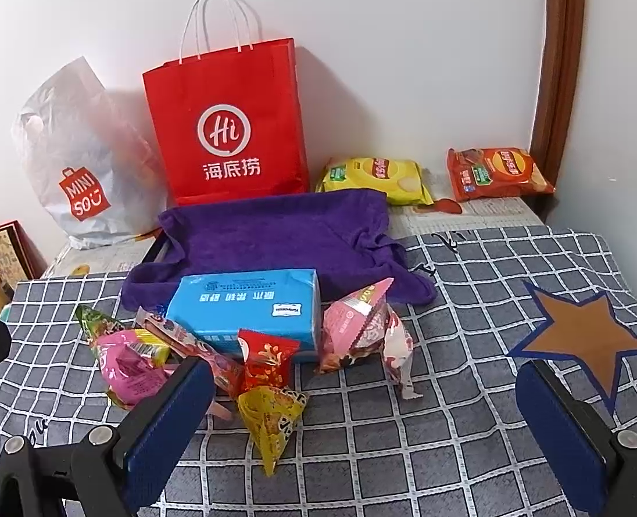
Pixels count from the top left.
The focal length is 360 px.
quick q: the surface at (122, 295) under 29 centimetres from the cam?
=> No
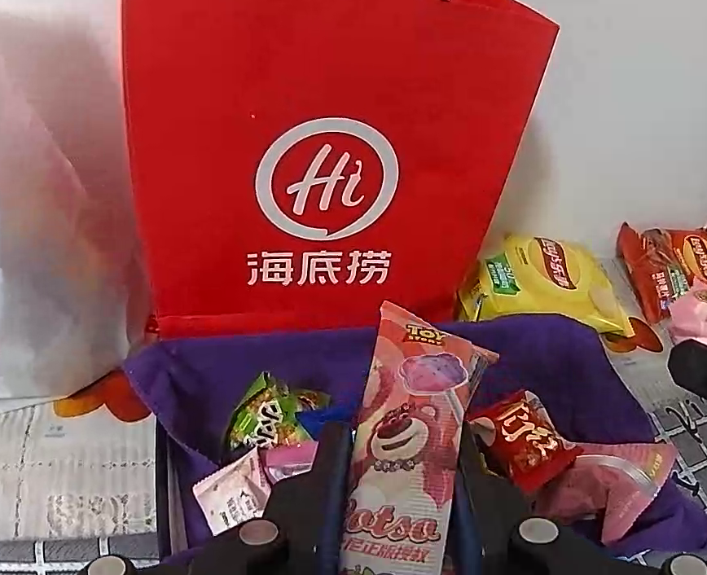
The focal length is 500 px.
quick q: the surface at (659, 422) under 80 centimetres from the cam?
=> Yes
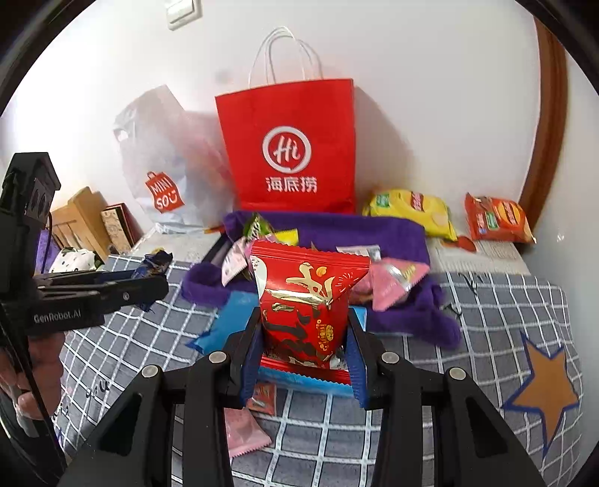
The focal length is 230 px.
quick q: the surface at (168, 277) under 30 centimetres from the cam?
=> No
